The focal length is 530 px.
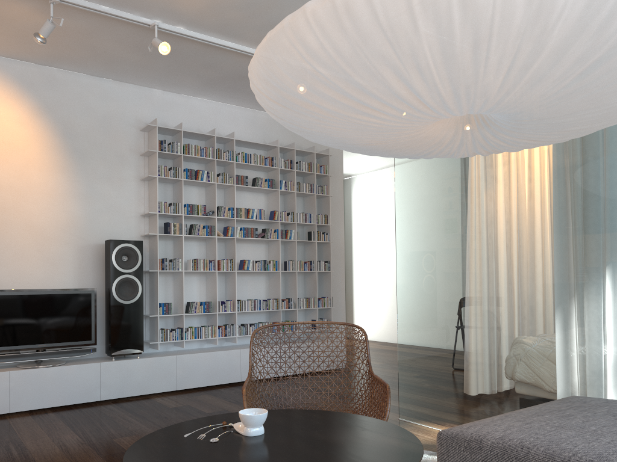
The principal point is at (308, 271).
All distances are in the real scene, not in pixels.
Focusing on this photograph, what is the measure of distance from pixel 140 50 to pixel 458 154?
10.1 feet

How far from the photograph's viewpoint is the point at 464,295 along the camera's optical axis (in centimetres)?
322

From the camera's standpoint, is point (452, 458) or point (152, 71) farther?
point (152, 71)

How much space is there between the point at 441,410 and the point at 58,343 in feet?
9.82

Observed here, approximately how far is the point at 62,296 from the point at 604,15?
4.15 meters

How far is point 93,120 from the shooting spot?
4.66 m

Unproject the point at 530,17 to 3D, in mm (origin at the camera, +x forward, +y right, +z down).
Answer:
(1183, 493, -565)

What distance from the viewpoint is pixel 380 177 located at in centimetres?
853

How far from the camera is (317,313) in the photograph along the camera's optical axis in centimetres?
575

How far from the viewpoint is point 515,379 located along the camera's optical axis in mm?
2942

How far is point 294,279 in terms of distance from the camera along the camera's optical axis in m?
5.64

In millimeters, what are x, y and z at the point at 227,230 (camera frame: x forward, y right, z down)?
(5167, -786, -397)

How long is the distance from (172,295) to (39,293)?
1187 mm

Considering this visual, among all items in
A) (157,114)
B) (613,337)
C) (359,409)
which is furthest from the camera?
(157,114)

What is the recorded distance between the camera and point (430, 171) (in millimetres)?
3437

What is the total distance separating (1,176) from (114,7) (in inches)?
66.0

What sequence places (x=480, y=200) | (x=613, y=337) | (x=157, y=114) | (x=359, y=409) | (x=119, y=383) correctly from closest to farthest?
(x=613, y=337) → (x=359, y=409) → (x=480, y=200) → (x=119, y=383) → (x=157, y=114)

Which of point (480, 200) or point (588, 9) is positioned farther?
point (480, 200)

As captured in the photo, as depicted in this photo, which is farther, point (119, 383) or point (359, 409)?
point (119, 383)

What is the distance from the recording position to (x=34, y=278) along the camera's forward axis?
14.3ft

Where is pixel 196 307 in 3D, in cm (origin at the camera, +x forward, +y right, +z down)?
(495, -104, 34)

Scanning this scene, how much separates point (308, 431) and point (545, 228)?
183 cm

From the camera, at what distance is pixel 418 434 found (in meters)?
3.29
